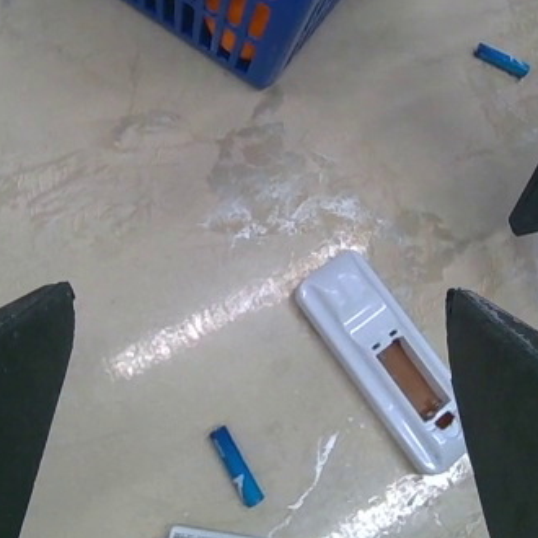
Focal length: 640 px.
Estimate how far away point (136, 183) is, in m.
0.388
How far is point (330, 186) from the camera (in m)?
0.416
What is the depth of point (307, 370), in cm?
36.6
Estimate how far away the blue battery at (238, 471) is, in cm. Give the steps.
Real size ≈ 4.3 cm
Edge pixels: (215, 429), (256, 504)
Apparent size = √((256 − 215)² + (504 − 429)²) = 85 px
Distance = focal length × real size / apparent size = 640 × 4.3 / 85 = 32.4 cm
